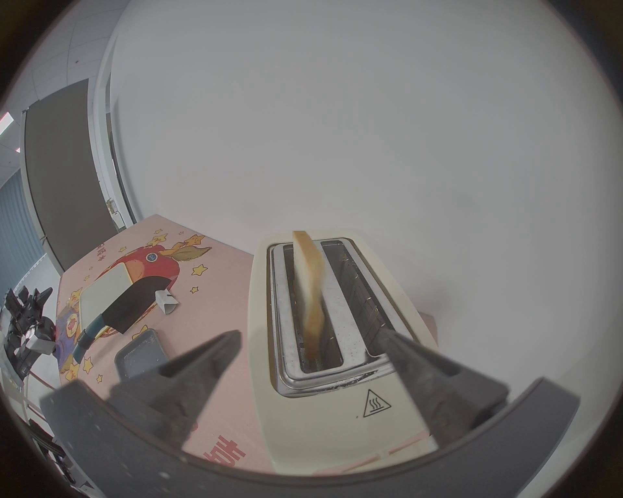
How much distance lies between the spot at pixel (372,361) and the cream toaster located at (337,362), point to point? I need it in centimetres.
2.1 centimetres
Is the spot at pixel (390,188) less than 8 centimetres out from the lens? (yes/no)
No
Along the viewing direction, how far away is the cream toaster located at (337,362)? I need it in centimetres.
9.0 centimetres
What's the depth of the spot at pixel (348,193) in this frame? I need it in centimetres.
23.4 centimetres
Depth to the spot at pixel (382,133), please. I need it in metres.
0.173 metres
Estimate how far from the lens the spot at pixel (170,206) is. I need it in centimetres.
55.0 centimetres
